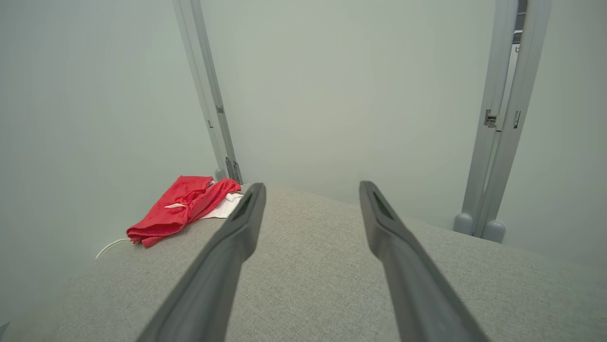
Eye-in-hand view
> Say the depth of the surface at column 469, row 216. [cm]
~58.9 cm
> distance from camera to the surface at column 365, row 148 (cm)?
~70.4 cm
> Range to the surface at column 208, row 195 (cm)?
~48.0 cm
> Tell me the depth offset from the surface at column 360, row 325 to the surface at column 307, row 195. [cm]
~28.2 cm
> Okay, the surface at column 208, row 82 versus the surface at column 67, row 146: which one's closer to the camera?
The surface at column 67, row 146
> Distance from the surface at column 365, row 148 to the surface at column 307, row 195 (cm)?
~28.6 cm
